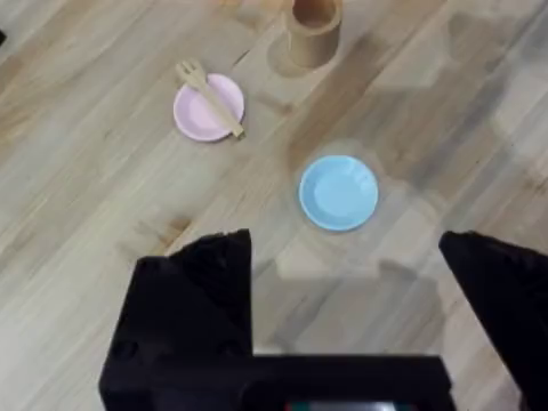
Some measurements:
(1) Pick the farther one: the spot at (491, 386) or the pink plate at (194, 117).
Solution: The pink plate at (194, 117), by depth.
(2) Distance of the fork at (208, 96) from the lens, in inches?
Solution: Somewhere near 18.0 inches.
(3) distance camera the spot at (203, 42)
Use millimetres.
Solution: The camera is 489 millimetres from the spot at (203, 42).
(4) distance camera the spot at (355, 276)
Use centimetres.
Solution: Around 41.6 centimetres.
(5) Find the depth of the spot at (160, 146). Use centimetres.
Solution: Around 45.9 centimetres.
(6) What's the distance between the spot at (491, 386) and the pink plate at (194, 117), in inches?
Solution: Looks like 15.6 inches.
